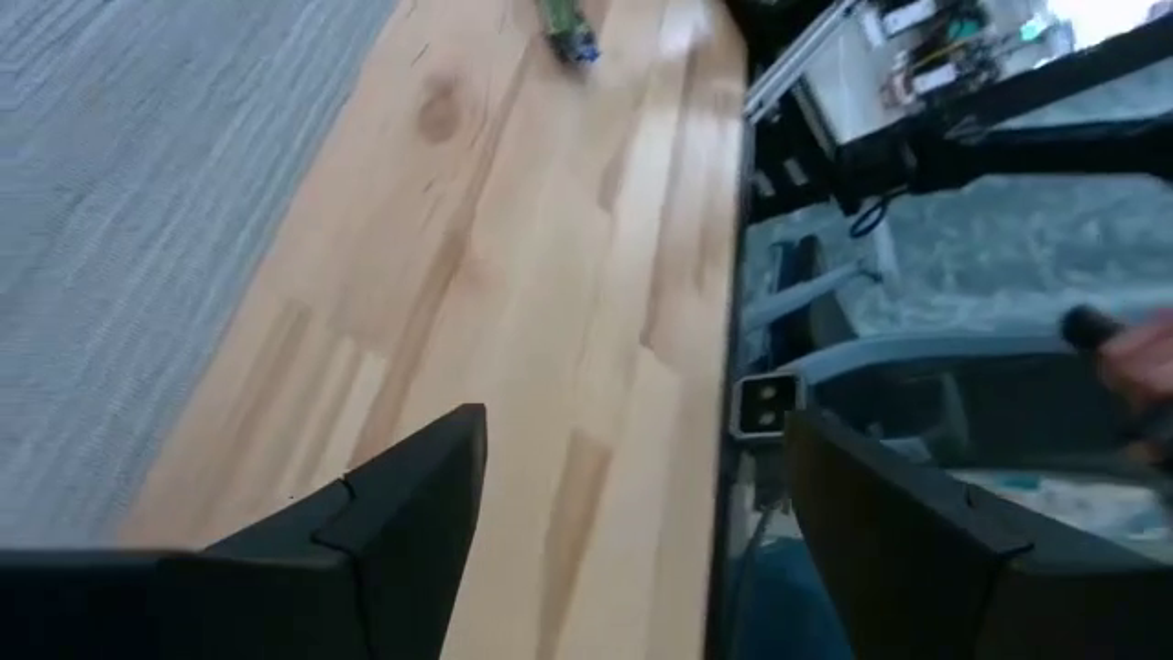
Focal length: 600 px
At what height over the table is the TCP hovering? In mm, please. 118 mm.
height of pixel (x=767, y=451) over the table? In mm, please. 31 mm.
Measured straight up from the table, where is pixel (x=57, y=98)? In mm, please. 0 mm.
